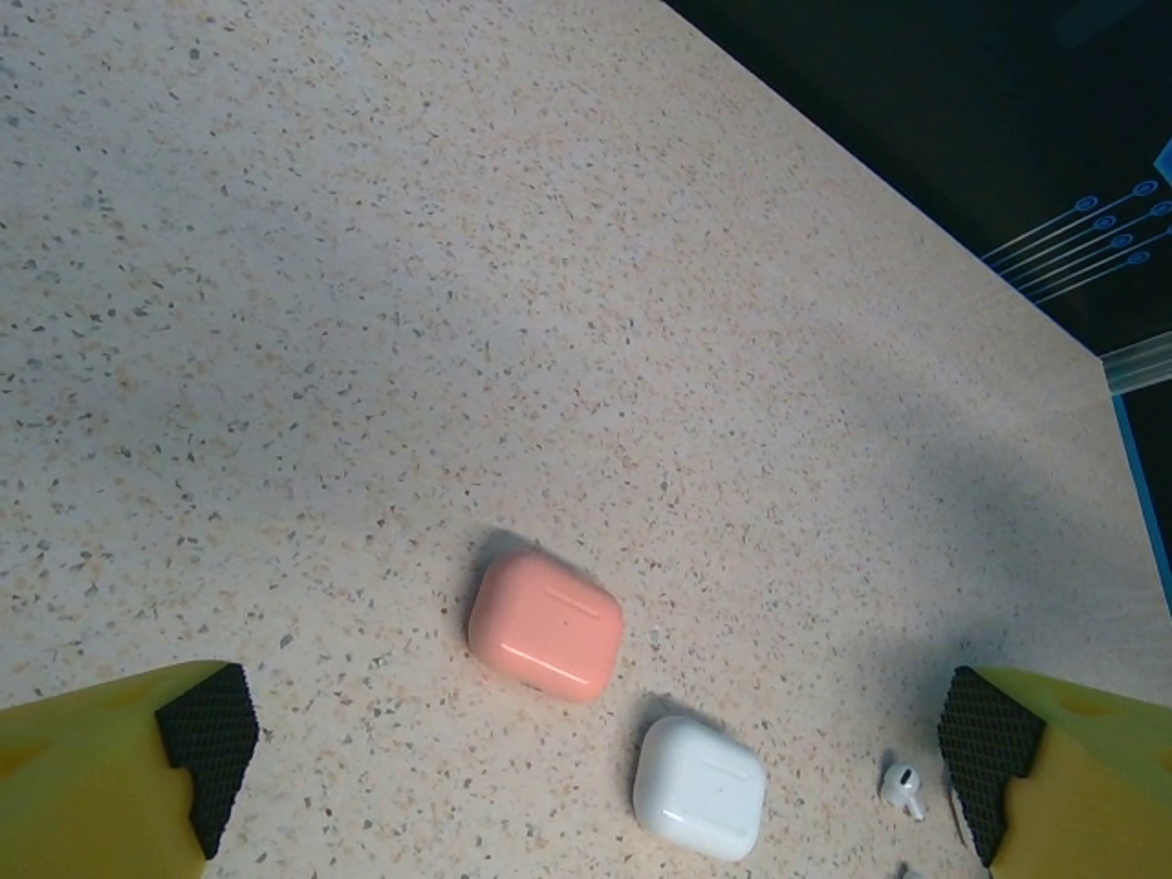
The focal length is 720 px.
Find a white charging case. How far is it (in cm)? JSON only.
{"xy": [698, 797], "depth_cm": 26.8}
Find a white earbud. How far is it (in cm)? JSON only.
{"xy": [901, 779], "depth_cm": 35.7}
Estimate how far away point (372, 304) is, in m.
0.275
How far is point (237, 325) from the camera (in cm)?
24.2
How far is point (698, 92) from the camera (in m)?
0.467
